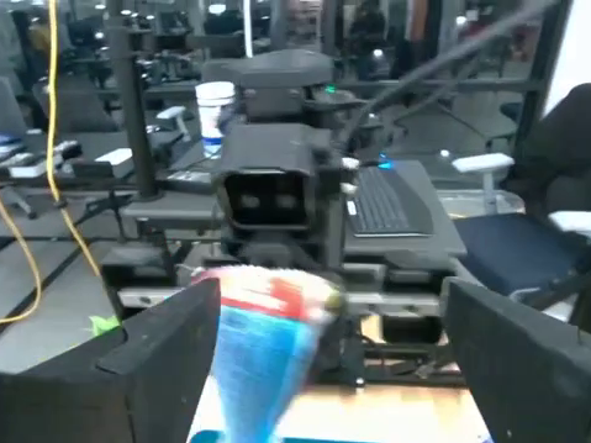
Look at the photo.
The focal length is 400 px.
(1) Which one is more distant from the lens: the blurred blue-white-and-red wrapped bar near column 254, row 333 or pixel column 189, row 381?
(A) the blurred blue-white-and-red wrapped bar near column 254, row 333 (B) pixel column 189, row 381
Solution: A
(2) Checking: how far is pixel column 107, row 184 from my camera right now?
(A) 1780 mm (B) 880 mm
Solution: A
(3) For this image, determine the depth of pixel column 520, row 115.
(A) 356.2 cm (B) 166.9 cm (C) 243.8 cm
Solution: A
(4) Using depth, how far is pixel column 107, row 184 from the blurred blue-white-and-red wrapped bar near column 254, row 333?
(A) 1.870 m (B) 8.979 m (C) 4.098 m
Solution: A
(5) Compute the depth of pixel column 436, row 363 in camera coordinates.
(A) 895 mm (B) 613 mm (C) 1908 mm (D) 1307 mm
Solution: B
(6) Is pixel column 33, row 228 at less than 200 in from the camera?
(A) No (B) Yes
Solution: B
